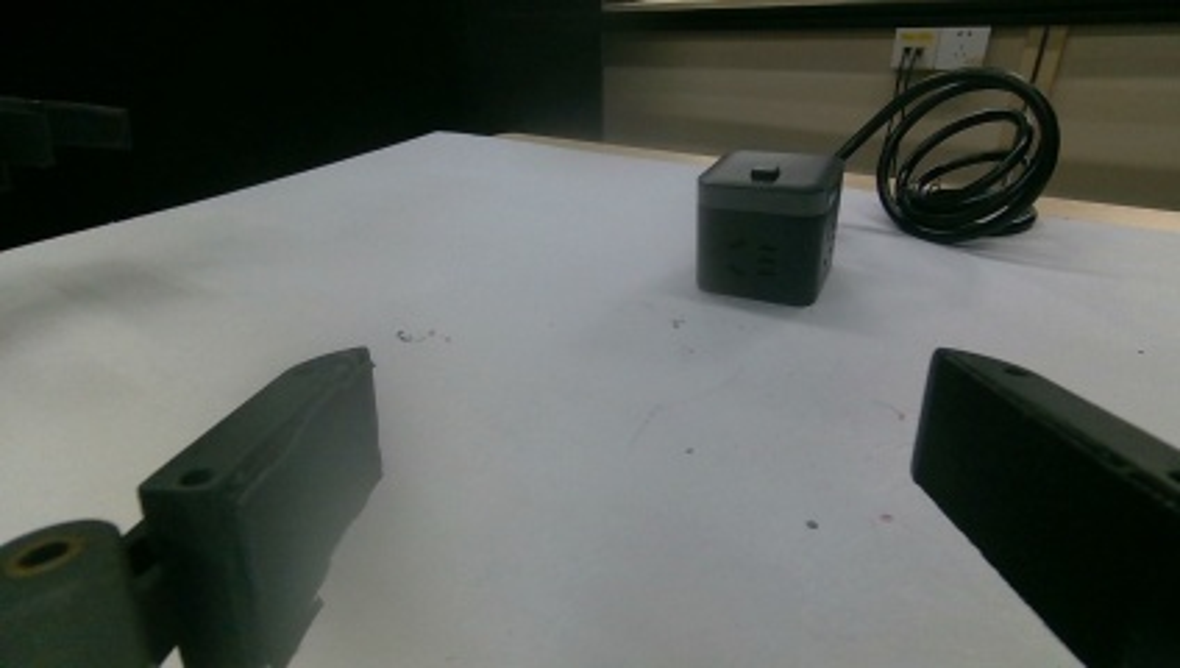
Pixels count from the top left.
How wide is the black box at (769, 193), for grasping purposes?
I'd put it at 0.06 m.

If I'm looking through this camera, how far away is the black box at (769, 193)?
Roughly 0.26 m.

